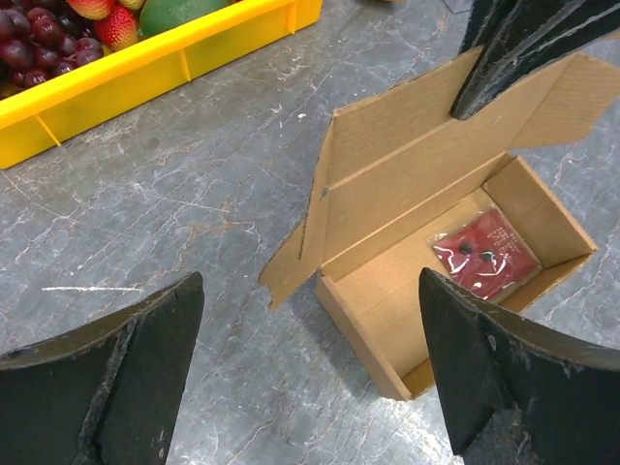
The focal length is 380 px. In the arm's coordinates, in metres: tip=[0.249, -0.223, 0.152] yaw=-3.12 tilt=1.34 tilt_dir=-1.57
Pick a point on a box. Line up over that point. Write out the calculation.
Box: at (42, 116)
Spot straight below the gripper: (293, 348)
Error right in the picture ≈ -0.193 m
Error up in the picture ≈ 0.155 m
Picture right, in the arm's axes = (cos(yaw), sin(yaw)) = (cos(-3.12), sin(-3.12)) = (-1.000, -0.022)
Picture up, in the arm's axes = (-sin(yaw), cos(yaw)) = (0.022, -1.000)
Move = error right × picture right + error up × picture up = -0.193 × (-1.000, -0.022) + 0.155 × (0.022, -1.000) = (0.196, -0.151) m
Target = tip + move = (0.249, -0.223) + (0.196, -0.151) = (0.445, -0.374) m
Length of the move = √(0.196² + (-0.151)²) = 0.247 m
Lined up already (within 0.02 m)? 0.247 ≥ 0.02, so no
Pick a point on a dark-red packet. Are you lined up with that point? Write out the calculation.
Dark-red packet: at (485, 257)
Spot straight below the gripper: (293, 348)
Error right in the picture ≈ 0.159 m
Error up in the picture ≈ 0.075 m
Picture right, in the arm's axes = (cos(yaw), sin(yaw)) = (cos(-3.12), sin(-3.12)) = (-1.000, -0.022)
Picture up, in the arm's axes = (-sin(yaw), cos(yaw)) = (0.022, -1.000)
Move = error right × picture right + error up × picture up = 0.159 × (-1.000, -0.022) + 0.075 × (0.022, -1.000) = (-0.157, -0.078) m
Target = tip + move = (0.249, -0.223) + (-0.157, -0.078) = (0.092, -0.301) m
Length of the move = √((-0.157)² + (-0.078)²) = 0.175 m
Lined up (within 0.02 m)? 0.175 ≥ 0.02, so no
